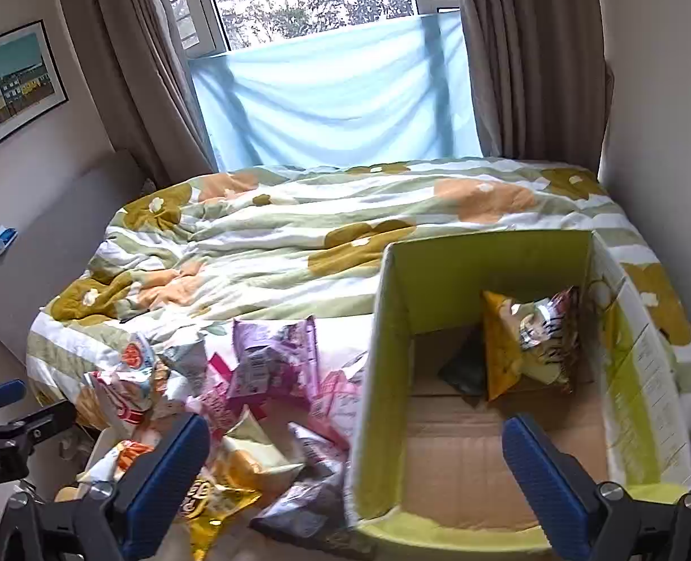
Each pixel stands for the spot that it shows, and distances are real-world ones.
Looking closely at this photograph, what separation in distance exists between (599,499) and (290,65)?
153.3 cm

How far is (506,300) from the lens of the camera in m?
0.320

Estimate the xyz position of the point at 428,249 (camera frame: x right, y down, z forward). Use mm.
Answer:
(86, -33, 356)

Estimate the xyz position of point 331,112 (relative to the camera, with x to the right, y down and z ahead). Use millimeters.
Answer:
(-63, -710, 1344)

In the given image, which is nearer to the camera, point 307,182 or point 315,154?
point 307,182

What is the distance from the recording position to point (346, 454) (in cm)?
25.7

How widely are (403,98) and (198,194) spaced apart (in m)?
0.879

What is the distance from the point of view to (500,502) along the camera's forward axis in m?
0.232

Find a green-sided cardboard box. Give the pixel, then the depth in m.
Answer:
(642, 379), 0.200 m

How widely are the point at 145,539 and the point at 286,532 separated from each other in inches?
7.96

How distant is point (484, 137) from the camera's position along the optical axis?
3.961 ft

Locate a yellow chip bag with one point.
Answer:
[531,343]

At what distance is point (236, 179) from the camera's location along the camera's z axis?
1.251m

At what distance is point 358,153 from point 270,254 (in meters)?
0.743

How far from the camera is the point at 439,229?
2.722 feet

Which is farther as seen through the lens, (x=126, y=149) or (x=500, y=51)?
(x=126, y=149)

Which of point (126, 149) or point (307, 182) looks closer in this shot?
point (307, 182)

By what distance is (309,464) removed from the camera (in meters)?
0.249

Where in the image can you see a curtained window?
[331, 97]

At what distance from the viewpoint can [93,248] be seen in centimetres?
108.1
